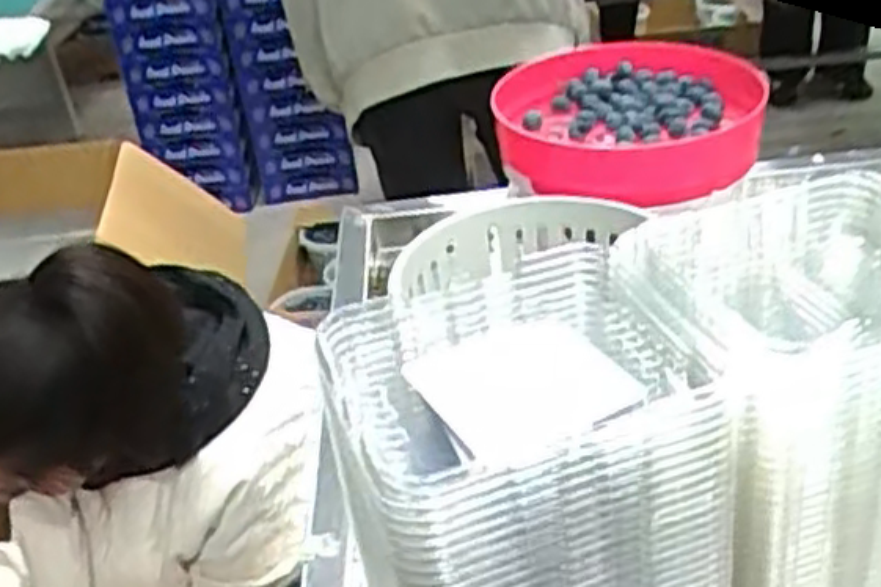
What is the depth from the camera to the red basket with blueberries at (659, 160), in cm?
78.8
